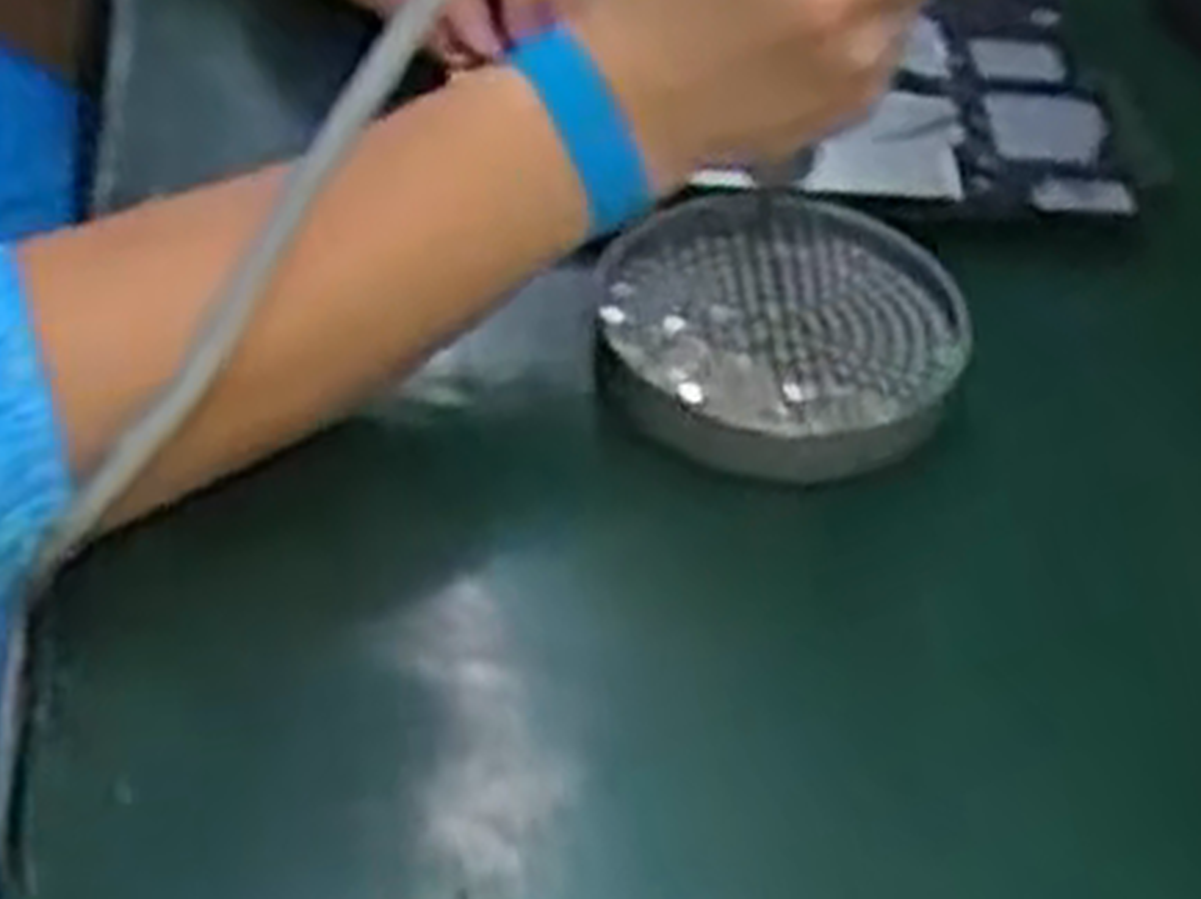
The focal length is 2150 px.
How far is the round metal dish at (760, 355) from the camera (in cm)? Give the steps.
Opposite edges: (594, 338), (973, 338)
Real span ≈ 11.8 cm
Apparent span = 973 - 594 = 379 px
Distance = focal length * real span / apparent span = 2150 * 11.8 / 379 = 66.9 cm
